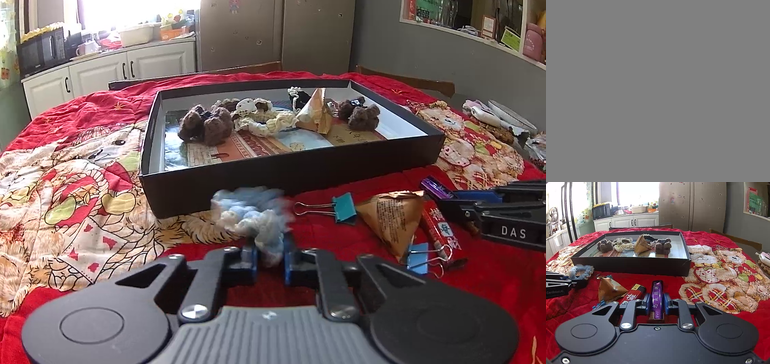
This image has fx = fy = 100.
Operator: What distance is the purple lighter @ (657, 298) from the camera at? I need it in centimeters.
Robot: ~12.8 centimeters.
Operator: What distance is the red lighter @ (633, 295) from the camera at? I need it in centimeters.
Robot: ~16.4 centimeters.
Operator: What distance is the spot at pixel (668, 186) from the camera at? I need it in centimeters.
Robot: ~98.5 centimeters.
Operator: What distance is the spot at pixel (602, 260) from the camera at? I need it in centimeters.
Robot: ~21.9 centimeters.
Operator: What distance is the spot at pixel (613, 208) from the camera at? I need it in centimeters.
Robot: ~167.1 centimeters.
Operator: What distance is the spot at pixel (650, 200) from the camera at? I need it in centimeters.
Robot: ~171.8 centimeters.
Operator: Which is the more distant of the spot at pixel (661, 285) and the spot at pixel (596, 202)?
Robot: The spot at pixel (596, 202).
